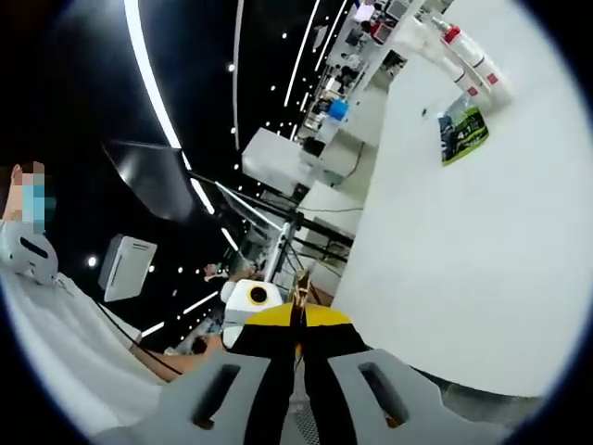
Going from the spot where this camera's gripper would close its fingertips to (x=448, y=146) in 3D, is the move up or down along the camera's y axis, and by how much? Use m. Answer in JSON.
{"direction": "up", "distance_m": 0.187}

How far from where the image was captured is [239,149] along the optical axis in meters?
4.52

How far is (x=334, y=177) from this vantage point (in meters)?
4.25

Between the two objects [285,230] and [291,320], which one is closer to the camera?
[291,320]

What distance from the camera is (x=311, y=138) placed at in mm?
3518

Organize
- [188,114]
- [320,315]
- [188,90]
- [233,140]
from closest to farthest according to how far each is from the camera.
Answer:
1. [320,315]
2. [188,90]
3. [188,114]
4. [233,140]

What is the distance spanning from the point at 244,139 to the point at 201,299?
455.9 cm

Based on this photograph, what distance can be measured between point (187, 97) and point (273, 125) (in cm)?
346.5

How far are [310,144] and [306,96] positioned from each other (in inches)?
108.63

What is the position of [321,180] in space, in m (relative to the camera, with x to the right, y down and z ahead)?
(0.556, -0.896, 4.529)

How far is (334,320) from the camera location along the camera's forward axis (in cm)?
8.6

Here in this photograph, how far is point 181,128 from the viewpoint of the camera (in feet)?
7.63

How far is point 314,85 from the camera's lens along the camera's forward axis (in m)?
5.02

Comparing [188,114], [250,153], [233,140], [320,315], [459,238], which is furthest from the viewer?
[250,153]

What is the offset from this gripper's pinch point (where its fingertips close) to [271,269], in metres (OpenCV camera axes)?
(-0.086, 0.085, 0.397)

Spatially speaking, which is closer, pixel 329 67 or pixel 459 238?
pixel 459 238

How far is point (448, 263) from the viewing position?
19.2 centimetres

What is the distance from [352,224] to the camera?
6.911 feet

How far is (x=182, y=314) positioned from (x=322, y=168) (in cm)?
554.2

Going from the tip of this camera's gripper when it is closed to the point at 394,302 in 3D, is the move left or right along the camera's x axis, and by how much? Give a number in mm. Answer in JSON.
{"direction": "right", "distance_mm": 140}

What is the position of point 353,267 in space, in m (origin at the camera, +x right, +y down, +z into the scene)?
(0.137, 0.121, 0.463)

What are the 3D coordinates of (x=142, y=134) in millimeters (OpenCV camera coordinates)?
(-1870, -1002, 1630)

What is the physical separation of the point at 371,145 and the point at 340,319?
10.458ft

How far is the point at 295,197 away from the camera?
5.32 metres

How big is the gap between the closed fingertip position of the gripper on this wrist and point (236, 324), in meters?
0.15

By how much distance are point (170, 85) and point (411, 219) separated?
2724 mm

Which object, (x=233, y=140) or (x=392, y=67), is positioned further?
(x=233, y=140)
